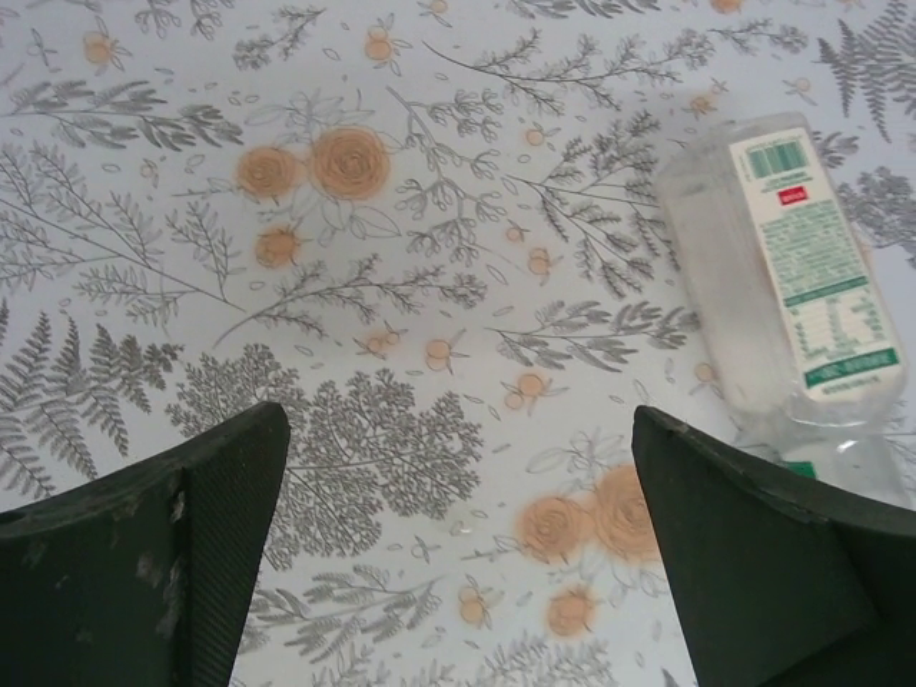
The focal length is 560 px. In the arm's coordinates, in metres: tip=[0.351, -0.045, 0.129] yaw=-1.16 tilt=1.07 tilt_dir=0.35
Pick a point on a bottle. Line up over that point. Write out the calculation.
Bottle: at (803, 342)
Where the gripper would land: (433, 434)
Error right in the image ~ 0.149 m
Error up in the image ~ 0.034 m
Image right, in the arm's axes = (cos(yaw), sin(yaw)) = (cos(-1.16), sin(-1.16)) = (0.399, -0.917)
Image up, in the arm's axes = (-sin(yaw), cos(yaw)) = (0.917, 0.399)
Move = error right * image right + error up * image up = 0.149 * (0.399, -0.917) + 0.034 * (0.917, 0.399) = (0.091, -0.123) m
Target = tip + move = (0.351, -0.045) + (0.091, -0.123) = (0.442, -0.168) m
Length of the move = sqrt(0.091**2 + (-0.123)**2) = 0.153 m
Already lined up (within 0.02 m)? 0.153 >= 0.02, so no
